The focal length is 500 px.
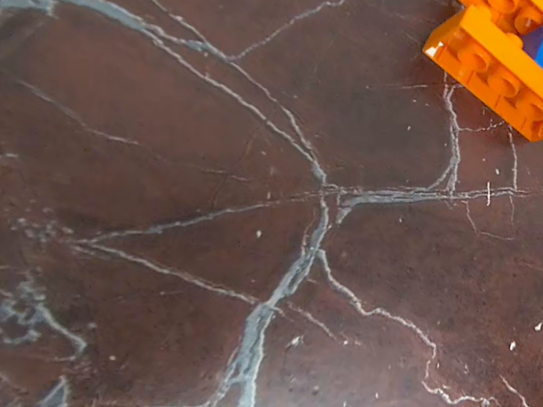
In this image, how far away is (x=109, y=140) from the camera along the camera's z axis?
0.565 feet

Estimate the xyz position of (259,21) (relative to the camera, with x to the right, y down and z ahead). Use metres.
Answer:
(-0.003, -0.059, 0.180)

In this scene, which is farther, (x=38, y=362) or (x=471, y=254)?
(x=471, y=254)

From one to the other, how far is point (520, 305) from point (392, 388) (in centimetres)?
6.4

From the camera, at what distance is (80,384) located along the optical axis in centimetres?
17.0

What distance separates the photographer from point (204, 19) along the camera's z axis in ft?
0.582

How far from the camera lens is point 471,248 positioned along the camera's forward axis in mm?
192

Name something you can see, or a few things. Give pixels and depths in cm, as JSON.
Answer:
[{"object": "orange-and-blue lego assembly", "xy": [530, 22], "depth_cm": 17.5}]

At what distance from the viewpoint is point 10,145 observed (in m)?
0.169

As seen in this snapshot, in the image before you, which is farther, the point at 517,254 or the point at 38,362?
the point at 517,254

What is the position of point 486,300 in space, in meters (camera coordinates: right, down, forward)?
(0.087, 0.039, 0.192)

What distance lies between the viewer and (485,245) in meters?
0.193

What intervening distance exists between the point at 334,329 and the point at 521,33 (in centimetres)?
13.1

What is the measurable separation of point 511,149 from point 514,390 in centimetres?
9.5

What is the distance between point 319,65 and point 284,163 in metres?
0.036

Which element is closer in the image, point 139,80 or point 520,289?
point 139,80

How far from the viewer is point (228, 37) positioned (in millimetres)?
179

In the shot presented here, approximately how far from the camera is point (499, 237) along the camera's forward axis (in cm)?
19.4
